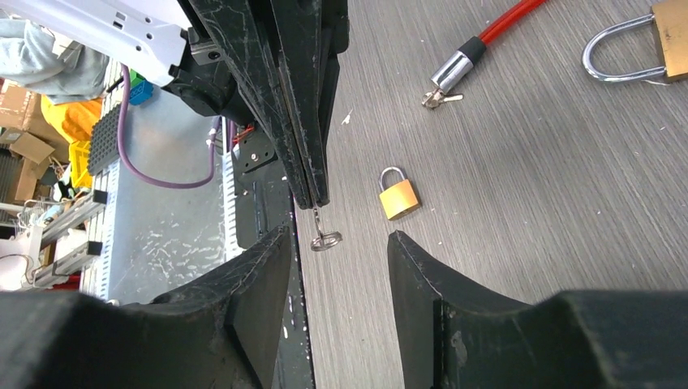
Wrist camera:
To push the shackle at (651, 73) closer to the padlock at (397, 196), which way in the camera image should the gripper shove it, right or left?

left

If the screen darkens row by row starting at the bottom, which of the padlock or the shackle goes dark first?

the padlock

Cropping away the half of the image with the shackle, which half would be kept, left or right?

left

